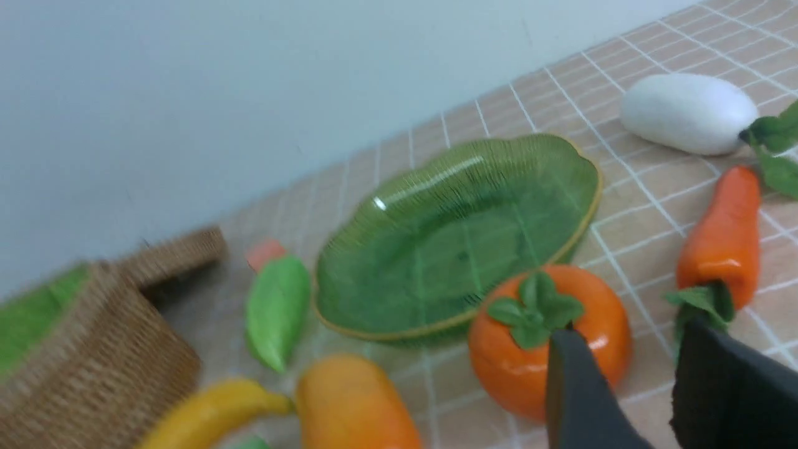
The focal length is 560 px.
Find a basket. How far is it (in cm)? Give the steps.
Location: (164, 260)
Opposite edges: (167, 241), (180, 273)
Size in pixels = √((180 - 167)² + (273 - 241)²) = 35 px
Actual size ≈ 3.6 cm
Distance from the camera = focal length × actual size / size in pixels = 560 × 3.6 / 35 = 57.6 cm
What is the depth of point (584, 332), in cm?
28.8
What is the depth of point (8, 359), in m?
0.55
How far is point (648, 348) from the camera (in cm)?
32.2
